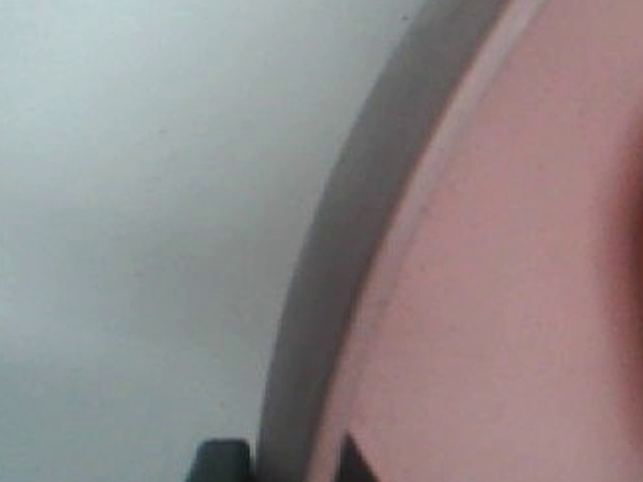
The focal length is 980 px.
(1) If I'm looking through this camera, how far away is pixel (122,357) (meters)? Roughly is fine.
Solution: 0.19
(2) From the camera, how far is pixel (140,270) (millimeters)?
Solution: 189
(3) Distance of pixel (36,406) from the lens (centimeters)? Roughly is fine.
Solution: 19
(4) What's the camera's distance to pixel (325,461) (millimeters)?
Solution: 92
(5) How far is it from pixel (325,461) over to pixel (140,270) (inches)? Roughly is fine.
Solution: 4
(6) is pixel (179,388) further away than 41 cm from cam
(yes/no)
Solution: No.
